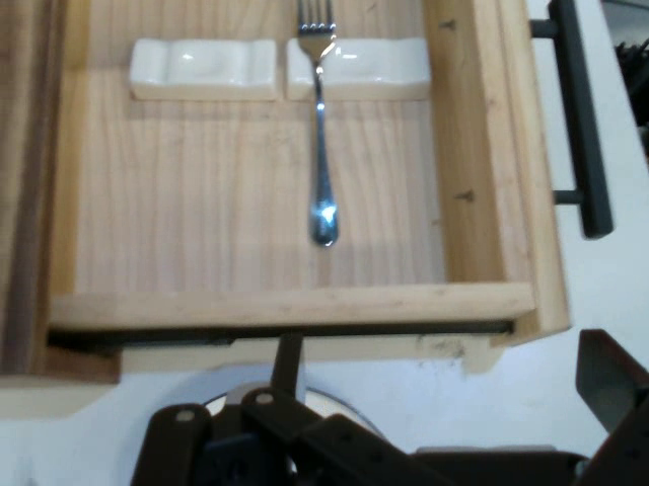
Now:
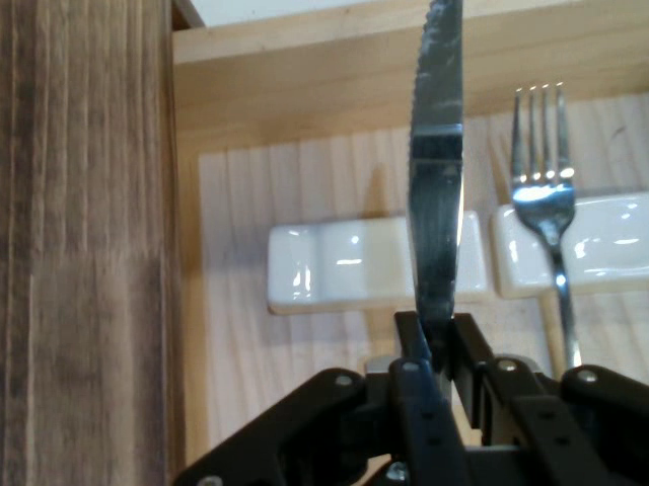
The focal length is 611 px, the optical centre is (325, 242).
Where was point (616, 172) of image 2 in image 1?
[367, 31]
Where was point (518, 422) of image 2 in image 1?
on the gripper
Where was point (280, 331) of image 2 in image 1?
[138, 111]
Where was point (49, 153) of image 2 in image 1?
out of view
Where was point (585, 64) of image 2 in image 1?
out of view
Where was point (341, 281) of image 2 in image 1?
[181, 74]
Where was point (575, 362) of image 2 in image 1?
[325, 139]
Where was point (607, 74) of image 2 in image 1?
out of view
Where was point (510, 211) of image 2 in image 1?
[296, 41]
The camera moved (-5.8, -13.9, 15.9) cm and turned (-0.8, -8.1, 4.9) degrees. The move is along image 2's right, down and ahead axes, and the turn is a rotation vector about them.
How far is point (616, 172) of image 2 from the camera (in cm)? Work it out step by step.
Match in image 1: (367, 31)
Lens distortion: small
With the camera's turn undone = (367, 31) rotated by (0.8, 8.1, -4.9) degrees = (436, 11)
Disparity in x = 436 - 616 = -180 px
Pixels from centre = 436 - 325 = 111 px
Depth = (focal length * move right - pixels from centre * move ahead) / disparity = (611 * (-5.8) - 111 * 15.9) / (-180) = (-3543.8 - 1764.9) / (-180) = -5308.7 / (-180) = 29.5 cm
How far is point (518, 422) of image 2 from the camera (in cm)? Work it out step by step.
Match in image 1: it moves with the camera, so can't triangulate
Depth by eye ~ 11.0 cm
